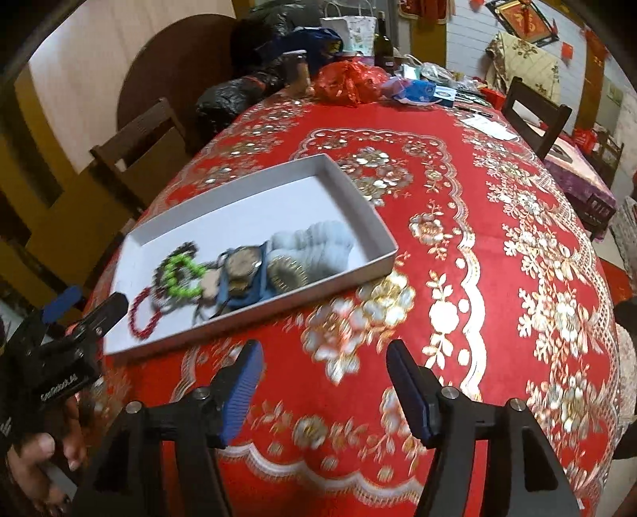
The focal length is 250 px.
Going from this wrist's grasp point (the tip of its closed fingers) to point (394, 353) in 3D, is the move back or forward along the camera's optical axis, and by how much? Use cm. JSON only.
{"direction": "back", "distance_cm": 2.2}

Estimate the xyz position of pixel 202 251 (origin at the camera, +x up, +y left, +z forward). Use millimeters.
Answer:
(41, 154, 294)

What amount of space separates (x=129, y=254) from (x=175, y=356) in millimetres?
204

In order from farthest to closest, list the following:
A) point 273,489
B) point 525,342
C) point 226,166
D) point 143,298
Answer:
1. point 226,166
2. point 143,298
3. point 525,342
4. point 273,489

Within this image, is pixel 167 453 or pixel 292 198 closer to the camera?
pixel 167 453

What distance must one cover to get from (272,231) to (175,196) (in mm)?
264

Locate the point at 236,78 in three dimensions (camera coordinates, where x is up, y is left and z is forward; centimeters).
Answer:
(86.3, 35.4, 72.5)

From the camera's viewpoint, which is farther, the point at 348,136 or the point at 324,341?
the point at 348,136

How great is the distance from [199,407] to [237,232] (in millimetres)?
268

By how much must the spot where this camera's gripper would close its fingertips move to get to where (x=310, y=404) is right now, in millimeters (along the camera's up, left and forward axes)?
(-63, 9, 55)

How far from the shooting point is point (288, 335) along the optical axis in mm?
220

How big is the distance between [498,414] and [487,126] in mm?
722

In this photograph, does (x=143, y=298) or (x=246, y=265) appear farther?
(x=143, y=298)

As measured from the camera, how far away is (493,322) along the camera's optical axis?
0.196 m

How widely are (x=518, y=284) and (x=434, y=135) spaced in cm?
37.2

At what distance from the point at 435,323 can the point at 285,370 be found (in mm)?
142

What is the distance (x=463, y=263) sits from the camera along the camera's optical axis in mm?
237

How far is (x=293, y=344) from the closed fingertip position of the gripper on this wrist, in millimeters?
91

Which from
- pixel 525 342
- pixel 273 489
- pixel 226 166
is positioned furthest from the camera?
pixel 226 166

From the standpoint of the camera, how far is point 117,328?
0.748 feet

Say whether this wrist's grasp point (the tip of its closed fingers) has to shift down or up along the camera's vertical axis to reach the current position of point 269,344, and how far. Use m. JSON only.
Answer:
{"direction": "down", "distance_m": 0.021}

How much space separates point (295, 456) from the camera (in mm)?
161

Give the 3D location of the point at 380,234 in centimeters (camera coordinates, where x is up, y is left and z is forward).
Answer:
(4.9, -6.0, 24.1)

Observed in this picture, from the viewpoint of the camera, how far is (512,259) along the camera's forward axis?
0.231 meters

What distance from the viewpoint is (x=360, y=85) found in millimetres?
509

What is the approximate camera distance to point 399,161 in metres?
0.354

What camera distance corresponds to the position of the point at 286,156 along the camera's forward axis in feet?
1.316
